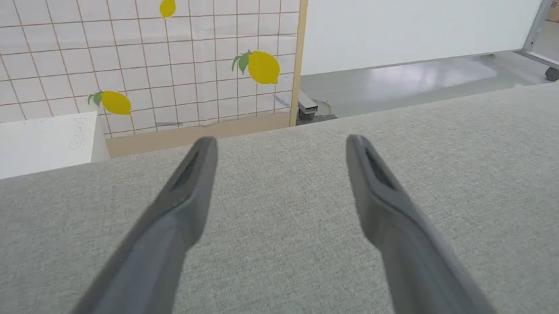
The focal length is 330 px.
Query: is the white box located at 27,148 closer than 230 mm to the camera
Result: No
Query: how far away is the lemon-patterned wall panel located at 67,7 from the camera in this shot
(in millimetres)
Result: Roughly 541 mm
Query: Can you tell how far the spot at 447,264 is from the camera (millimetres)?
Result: Roughly 70 mm
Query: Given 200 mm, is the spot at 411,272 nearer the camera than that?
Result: Yes
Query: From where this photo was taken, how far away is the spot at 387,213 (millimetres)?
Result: Roughly 83 mm
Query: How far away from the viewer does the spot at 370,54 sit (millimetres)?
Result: Roughly 1095 mm
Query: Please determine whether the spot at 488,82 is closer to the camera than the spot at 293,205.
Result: No
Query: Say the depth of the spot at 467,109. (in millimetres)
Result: Roughly 346 mm
